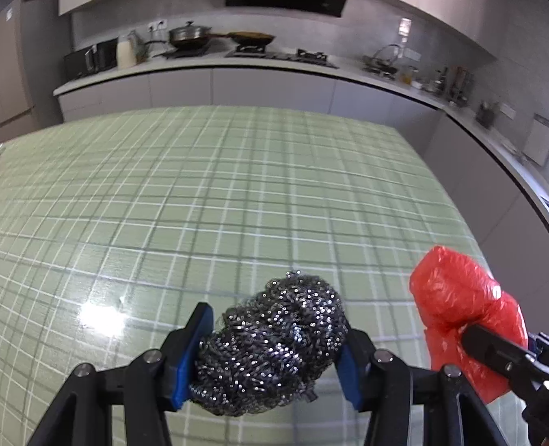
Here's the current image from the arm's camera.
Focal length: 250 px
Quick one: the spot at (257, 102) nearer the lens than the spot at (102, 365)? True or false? False.
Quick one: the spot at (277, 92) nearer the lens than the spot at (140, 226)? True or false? False.
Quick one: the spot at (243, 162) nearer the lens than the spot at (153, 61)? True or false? True.
